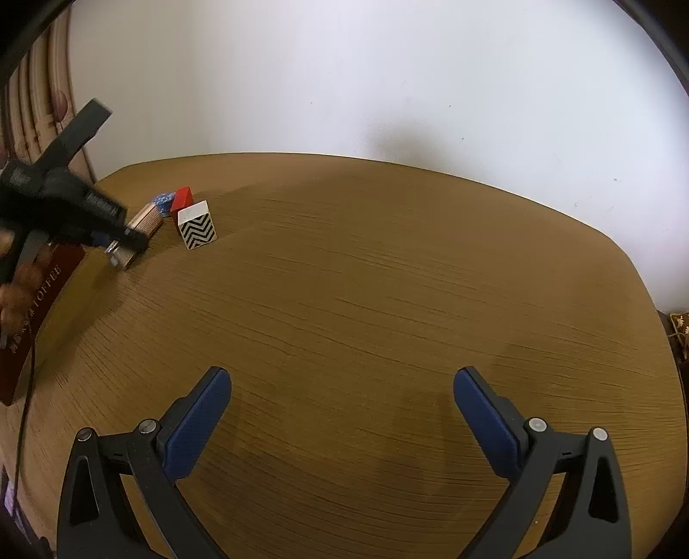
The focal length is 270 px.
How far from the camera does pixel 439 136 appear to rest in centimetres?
28.0

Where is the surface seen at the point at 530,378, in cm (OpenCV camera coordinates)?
(12.0, 5.4, 12.8)

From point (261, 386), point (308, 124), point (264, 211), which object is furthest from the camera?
point (308, 124)

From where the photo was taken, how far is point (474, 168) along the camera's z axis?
0.942 ft

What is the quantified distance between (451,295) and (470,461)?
112 mm

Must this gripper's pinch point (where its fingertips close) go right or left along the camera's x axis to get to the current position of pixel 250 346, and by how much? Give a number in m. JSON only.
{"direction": "left", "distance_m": 0.056}

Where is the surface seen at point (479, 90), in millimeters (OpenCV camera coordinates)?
(165, -238, 209)

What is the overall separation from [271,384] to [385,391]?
0.063 metres

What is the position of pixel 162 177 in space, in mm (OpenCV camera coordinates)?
(-328, -213, 377)

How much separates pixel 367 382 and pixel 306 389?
0.110ft

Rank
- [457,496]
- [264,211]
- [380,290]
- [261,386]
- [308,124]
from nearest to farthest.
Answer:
[457,496] < [261,386] < [380,290] < [264,211] < [308,124]

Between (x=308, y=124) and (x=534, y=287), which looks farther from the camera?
(x=308, y=124)

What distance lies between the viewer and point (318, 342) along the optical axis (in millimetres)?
158

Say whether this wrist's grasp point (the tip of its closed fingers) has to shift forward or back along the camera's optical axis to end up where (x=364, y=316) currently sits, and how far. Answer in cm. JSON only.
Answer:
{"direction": "forward", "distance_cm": 4.0}

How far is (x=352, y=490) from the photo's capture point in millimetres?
100

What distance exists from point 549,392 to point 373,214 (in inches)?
8.30

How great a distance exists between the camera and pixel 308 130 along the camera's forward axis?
1.132 feet

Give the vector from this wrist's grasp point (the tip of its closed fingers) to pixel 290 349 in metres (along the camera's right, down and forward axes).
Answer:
(-0.031, -0.002, 0.026)

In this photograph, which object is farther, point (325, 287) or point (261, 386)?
point (325, 287)

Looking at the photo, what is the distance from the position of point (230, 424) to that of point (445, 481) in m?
0.116

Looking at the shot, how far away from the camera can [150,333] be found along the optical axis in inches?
6.42

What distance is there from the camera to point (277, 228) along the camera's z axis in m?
0.233

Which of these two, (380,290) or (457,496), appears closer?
(457,496)

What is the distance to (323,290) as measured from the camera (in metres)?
0.185

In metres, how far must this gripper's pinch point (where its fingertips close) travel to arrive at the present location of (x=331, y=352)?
0.025

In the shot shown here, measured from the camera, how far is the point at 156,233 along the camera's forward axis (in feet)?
0.816

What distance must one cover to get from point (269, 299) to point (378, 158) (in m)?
0.268
